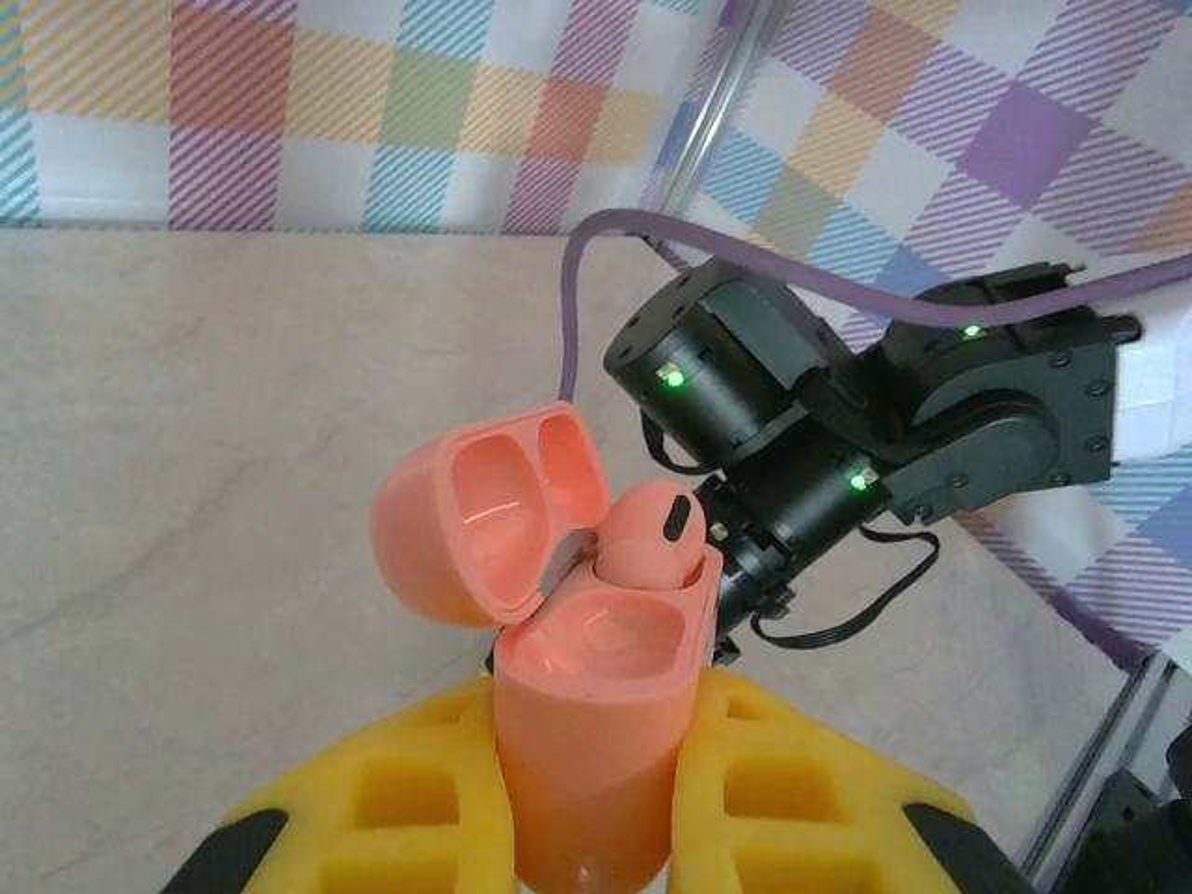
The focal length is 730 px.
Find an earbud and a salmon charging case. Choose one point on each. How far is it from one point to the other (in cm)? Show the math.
Earbud: pixel (652, 531), depth ≈ 10.0 cm
Salmon charging case: pixel (602, 647), depth ≈ 8.2 cm
Offset in the image plane ≈ 1.3 cm
Depth offset = 10.0 - 8.2 = 1.8 cm
Total distance = √(offset in the image plane² + depth offset²) = √(1.3² + 1.8²) = 2.2 cm
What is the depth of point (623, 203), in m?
0.949
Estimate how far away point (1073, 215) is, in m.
0.672
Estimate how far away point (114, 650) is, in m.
0.336
